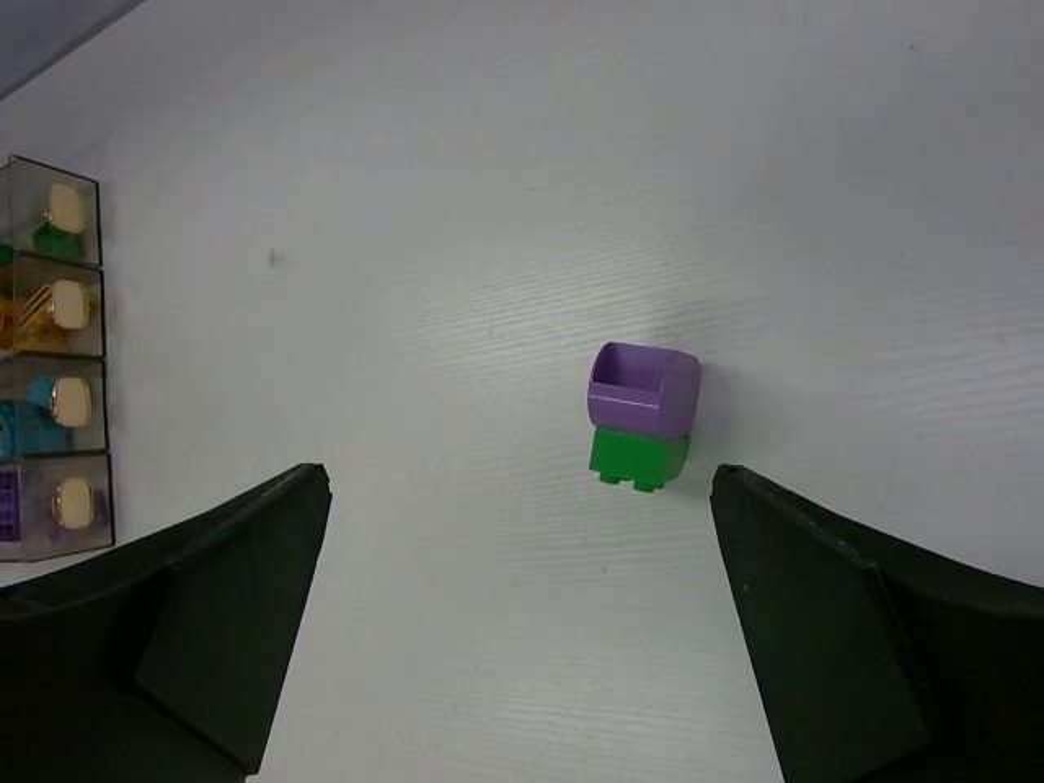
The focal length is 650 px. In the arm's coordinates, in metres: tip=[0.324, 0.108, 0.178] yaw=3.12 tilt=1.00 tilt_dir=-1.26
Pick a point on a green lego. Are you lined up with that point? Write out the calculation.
Green lego: pixel (650, 464)
Going straight down, the gripper lands at: (675, 454)
Offset right in the image ≈ -0.008 m
Offset up in the image ≈ -0.003 m
Image right, in the arm's axes = (cos(yaw), sin(yaw)) = (cos(3.12), sin(3.12)) = (-1.000, 0.022)
Image up, in the arm's axes = (-sin(yaw), cos(yaw)) = (-0.022, -1.000)
Move = offset right × image right + offset up × image up = -0.008 × (-1.000, 0.022) + (-0.003) × (-0.022, -1.000) = (0.008, 0.003) m
Target = tip + move = (0.324, 0.108) + (0.008, 0.003) = (0.332, 0.111) m
Distance to move = √(0.008² + 0.003²) = 0.009 m
Lined up (within 0.02 m)? 0.009 < 0.02, so yes
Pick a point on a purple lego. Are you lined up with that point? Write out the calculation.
Purple lego: pixel (643, 392)
Going straight down, the gripper lands at: (675, 454)
Offset right in the image ≈ -0.006 m
Offset up in the image ≈ 0.026 m
Image right, in the arm's axes = (cos(yaw), sin(yaw)) = (cos(3.12), sin(3.12)) = (-1.000, 0.022)
Image up, in the arm's axes = (-sin(yaw), cos(yaw)) = (-0.022, -1.000)
Move = offset right × image right + offset up × image up = -0.006 × (-1.000, 0.022) + 0.026 × (-0.022, -1.000) = (0.005, -0.026) m
Target = tip + move = (0.324, 0.108) + (0.005, -0.026) = (0.329, 0.082) m
Distance to move = √(0.005² + (-0.026)²) = 0.026 m
Lined up (within 0.02 m)? 0.026 ≥ 0.02, so no
